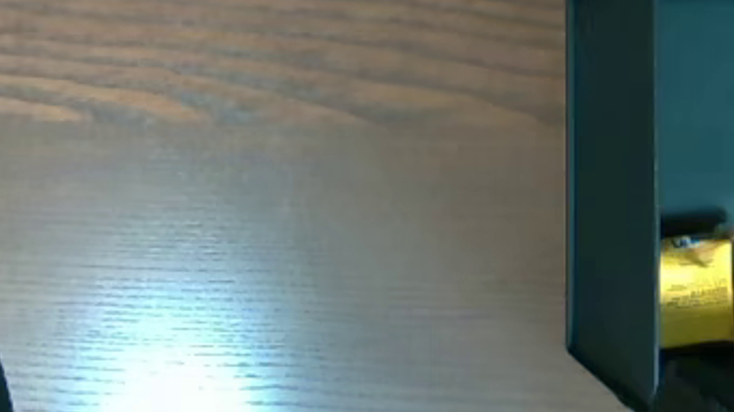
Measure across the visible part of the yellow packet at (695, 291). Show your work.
Real size ≈ 5.0 cm
Endpoints: (693, 239), (697, 344)
Size in pixels = √((697 − 693)² + (344 − 239)²) = 105 px
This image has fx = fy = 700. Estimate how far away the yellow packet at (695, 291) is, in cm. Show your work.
Distance = focal length × real size / size in pixels = 700 × 5.0 / 105 = 33.3 cm
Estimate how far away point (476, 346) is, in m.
0.352
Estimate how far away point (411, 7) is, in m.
0.345
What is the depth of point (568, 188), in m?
0.349
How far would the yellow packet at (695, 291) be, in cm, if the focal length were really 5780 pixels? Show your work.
Distance = focal length × real size / size in pixels = 5780 × 5.0 / 105 = 275.2 cm
